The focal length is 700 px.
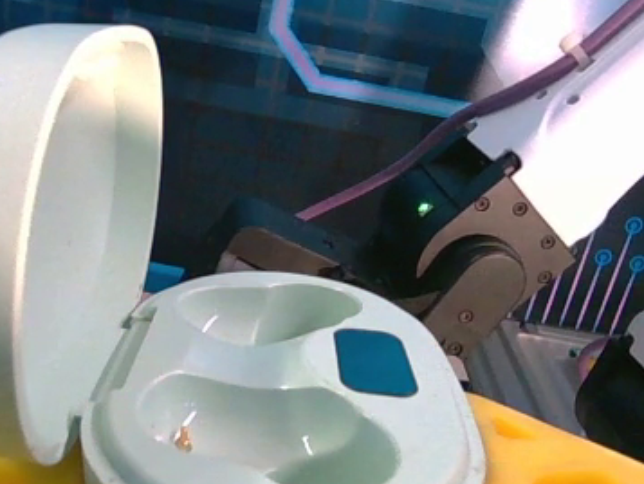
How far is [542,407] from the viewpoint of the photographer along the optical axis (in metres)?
0.617

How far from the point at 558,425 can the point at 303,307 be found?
1.835 ft

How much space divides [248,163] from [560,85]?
0.407 metres

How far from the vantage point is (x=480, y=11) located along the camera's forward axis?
62.4cm

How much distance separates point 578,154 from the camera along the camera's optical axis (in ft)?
0.997

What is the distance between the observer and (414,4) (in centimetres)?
62.0

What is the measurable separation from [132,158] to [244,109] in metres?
0.574

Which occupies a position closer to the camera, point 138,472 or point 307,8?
point 138,472

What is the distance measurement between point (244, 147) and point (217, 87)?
0.207 ft

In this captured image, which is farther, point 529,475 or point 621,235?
point 621,235

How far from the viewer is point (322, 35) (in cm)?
63.0

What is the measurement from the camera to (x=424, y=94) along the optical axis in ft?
2.148

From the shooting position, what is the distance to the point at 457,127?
0.358 metres

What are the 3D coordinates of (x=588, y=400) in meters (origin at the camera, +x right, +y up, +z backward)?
(0.155, -0.091, -0.429)

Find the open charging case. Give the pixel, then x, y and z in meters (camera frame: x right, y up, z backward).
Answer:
(291, 454), at (-0.003, -0.020, -0.070)

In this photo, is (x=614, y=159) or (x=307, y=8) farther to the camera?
(x=307, y=8)

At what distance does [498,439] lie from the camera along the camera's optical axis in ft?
0.253

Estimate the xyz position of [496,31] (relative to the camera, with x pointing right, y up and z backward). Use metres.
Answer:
(0.158, 0.190, -0.632)
